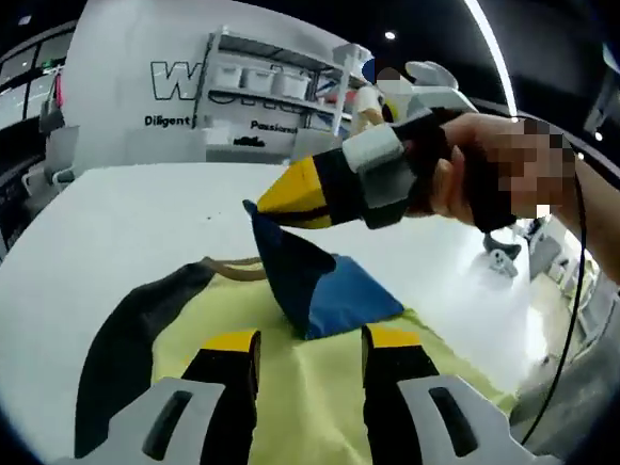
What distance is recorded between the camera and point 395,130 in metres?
0.117

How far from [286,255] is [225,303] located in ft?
0.440

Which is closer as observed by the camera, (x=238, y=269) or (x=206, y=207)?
(x=238, y=269)

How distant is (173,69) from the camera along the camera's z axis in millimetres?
1600

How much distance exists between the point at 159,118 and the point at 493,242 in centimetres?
282.3

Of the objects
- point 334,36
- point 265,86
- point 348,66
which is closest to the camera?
point 265,86

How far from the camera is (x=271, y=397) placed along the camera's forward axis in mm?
152

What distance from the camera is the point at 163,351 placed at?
0.468ft

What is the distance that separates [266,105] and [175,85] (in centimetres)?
115.6

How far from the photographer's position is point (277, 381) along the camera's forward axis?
168 mm

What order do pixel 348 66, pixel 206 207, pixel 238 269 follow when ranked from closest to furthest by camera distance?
pixel 238 269, pixel 206 207, pixel 348 66

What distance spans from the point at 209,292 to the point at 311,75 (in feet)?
10.513

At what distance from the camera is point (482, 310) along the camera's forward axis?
323mm

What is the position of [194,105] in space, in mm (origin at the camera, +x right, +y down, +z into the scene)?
(-1262, -1400, 1966)

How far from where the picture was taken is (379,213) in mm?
138

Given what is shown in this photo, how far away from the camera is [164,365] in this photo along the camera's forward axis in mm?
130

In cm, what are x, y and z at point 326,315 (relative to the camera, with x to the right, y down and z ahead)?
(1.9, 9.8, 25.6)

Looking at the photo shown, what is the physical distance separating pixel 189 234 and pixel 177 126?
2.328m

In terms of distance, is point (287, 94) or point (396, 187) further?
point (287, 94)

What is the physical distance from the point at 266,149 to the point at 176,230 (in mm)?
1930

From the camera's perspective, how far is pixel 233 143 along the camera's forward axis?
1970mm

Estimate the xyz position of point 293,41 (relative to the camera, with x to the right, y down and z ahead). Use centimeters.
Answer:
(-19.1, -247.6, 214.8)

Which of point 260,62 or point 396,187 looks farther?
point 260,62
